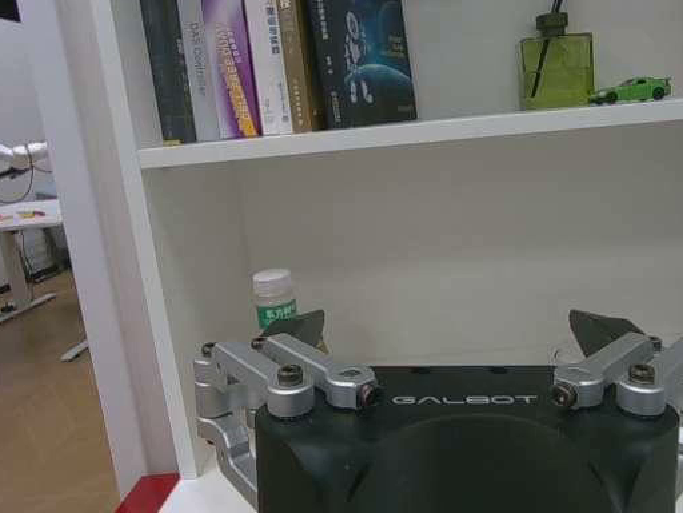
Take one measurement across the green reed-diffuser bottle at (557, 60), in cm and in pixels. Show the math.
True span ≈ 8.9 cm
Edges: (520, 60), (592, 60)
Apparent span = 592 − 520 = 72 px
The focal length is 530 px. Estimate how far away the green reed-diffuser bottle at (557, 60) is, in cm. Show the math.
Depth = focal length × true span / apparent span = 530 × 8.9 / 72 = 65.5 cm
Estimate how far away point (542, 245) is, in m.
0.74
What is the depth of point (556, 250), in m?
0.74
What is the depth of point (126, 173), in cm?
43.5
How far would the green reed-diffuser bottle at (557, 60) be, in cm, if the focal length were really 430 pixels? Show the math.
Depth = focal length × true span / apparent span = 430 × 8.9 / 72 = 53.2 cm
